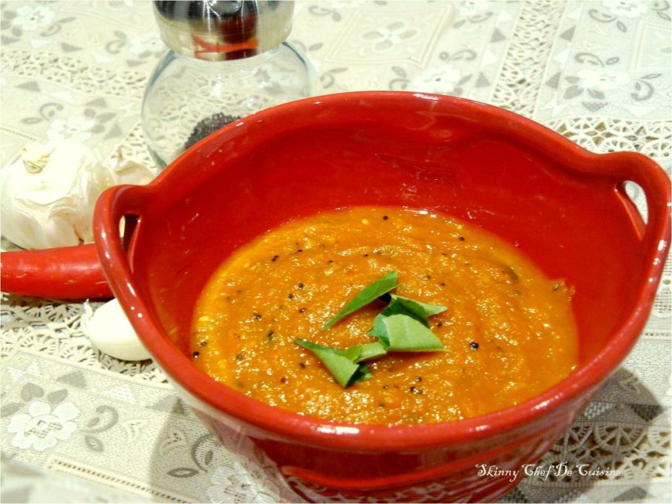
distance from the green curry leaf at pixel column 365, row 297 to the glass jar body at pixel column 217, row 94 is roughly 15 cm
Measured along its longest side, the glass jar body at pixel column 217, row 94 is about 7 cm.
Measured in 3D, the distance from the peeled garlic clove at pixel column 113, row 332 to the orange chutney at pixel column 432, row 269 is 10 cm.
